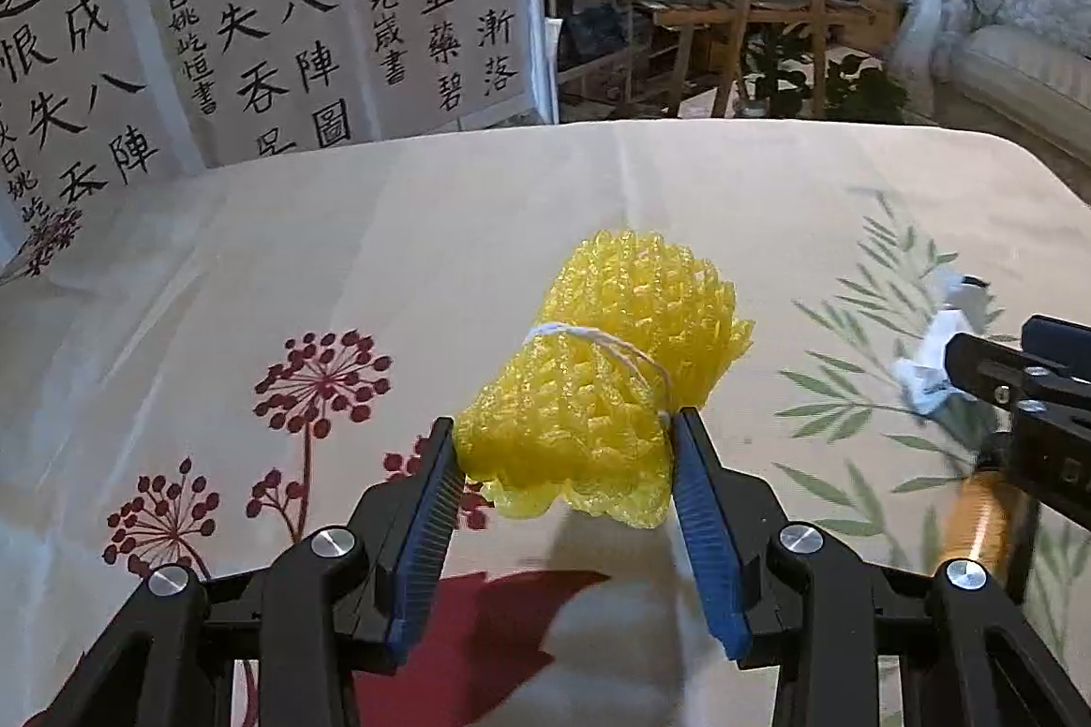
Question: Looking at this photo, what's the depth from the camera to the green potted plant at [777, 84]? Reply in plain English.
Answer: From the lens, the green potted plant at [777, 84] is about 124.5 cm away.

